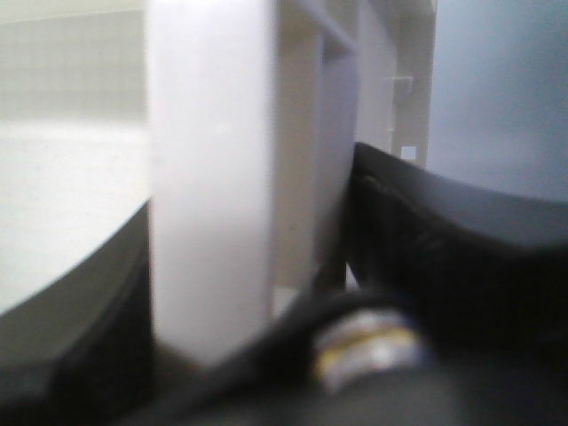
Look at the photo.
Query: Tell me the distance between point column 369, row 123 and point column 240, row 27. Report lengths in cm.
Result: 12.8
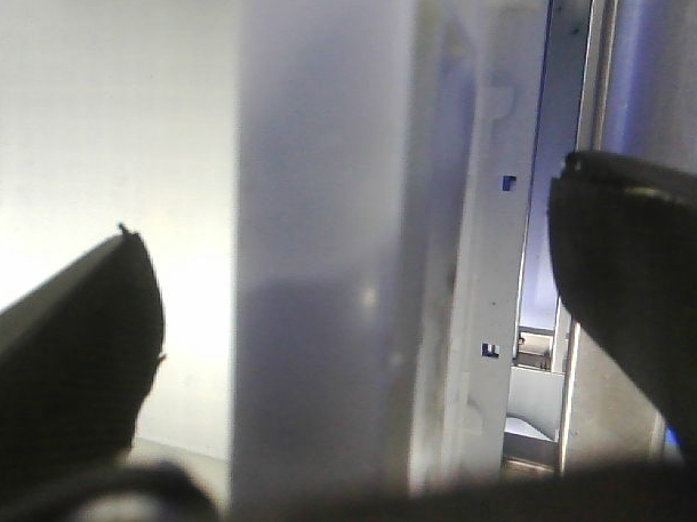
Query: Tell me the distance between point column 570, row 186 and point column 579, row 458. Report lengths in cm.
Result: 13.6
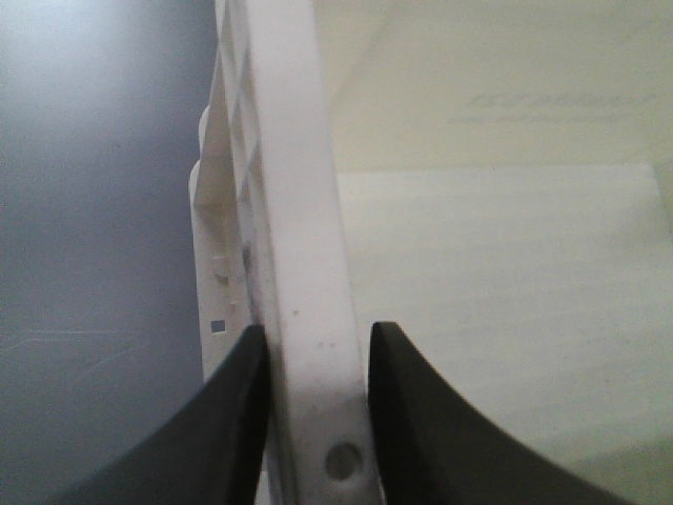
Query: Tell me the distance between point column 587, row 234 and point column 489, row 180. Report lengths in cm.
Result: 8.3
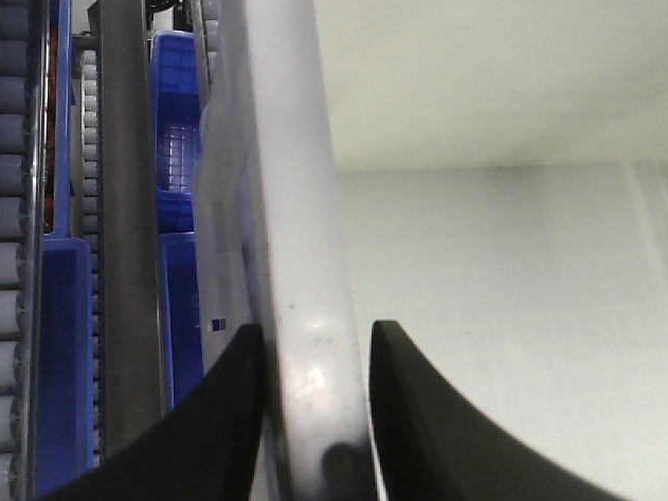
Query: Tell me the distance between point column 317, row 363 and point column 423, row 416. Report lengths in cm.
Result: 2.2
